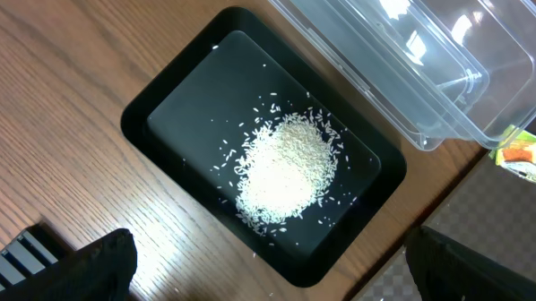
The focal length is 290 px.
Looking at the snack wrapper near (524,158) and the black tray near (237,64), the one closer to the robot's fingers is the black tray.
